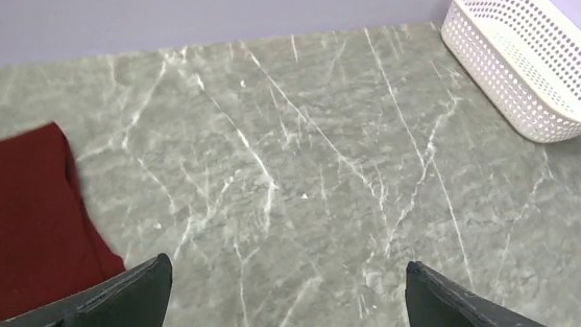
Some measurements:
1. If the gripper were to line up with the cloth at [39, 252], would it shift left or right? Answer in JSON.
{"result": "left"}
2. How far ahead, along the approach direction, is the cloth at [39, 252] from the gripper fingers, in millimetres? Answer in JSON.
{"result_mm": 138}
